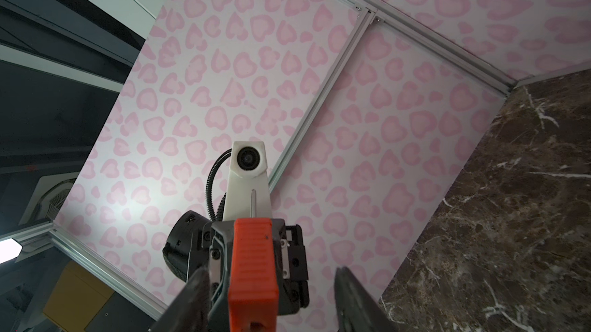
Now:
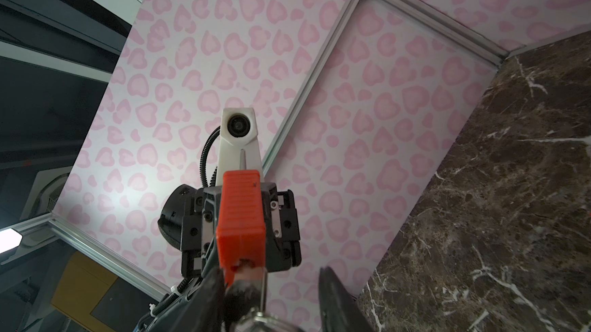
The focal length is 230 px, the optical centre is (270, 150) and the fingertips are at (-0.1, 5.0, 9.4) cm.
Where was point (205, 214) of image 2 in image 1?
[212, 252]
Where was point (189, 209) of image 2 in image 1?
[196, 244]
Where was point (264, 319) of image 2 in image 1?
out of view
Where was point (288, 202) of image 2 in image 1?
[296, 238]
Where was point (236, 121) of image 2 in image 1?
[246, 154]
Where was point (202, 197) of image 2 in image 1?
[210, 232]
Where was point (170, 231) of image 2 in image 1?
[174, 260]
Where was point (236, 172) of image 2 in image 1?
[248, 220]
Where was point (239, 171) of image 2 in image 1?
[251, 219]
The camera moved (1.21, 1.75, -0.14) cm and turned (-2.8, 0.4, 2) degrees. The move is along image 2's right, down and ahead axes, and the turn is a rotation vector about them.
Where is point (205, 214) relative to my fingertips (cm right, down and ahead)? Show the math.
Match in image 1: (212, 252)
Lens distortion: small, but non-square pixels can throw off triangulation
Depth by eye ≈ 18.6 cm
Right of the camera ≈ -5.2 cm
Down from the camera ≈ 4.9 cm
From the fingertips = (right, down, depth) − fingertips = (-5.2, 4.9, 18.6) − (-0.1, 5.0, 9.4) = (-5.1, -0.1, 9.2) cm
Would the fingertips close on that exact spot? no
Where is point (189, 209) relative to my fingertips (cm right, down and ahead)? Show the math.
Match in image 1: (196, 244)
Lens distortion: small, but non-square pixels can throw off triangulation
Depth by eye ≈ 20.7 cm
Right of the camera ≈ -7.3 cm
Down from the camera ≈ 5.0 cm
From the fingertips = (right, down, depth) − fingertips = (-7.3, 5.0, 20.7) − (-0.1, 5.0, 9.4) = (-7.2, 0.0, 11.3) cm
Would the fingertips close on that exact spot? no
